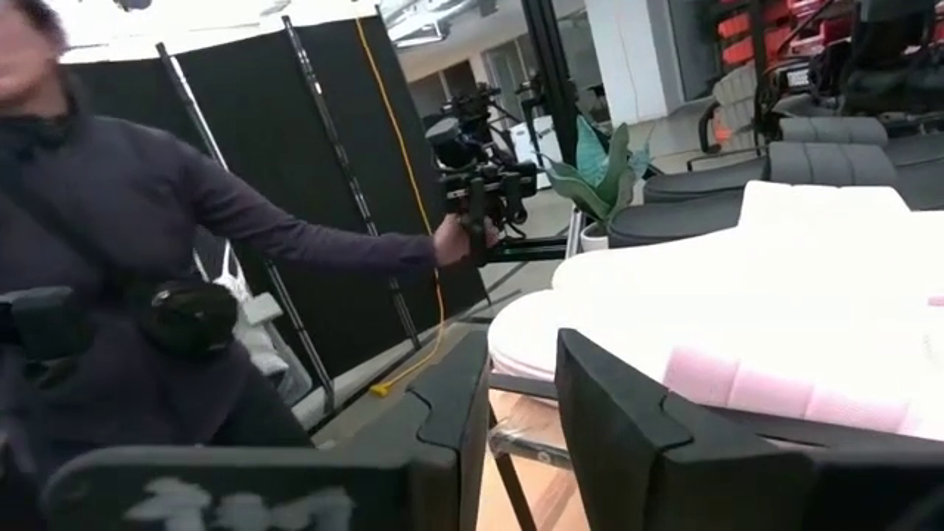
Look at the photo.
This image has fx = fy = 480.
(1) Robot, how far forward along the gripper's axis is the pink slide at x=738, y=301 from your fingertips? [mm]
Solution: 92 millimeters.
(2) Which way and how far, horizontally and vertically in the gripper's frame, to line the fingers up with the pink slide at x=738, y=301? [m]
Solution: Right: 0.104 meters / down: 0.030 meters.
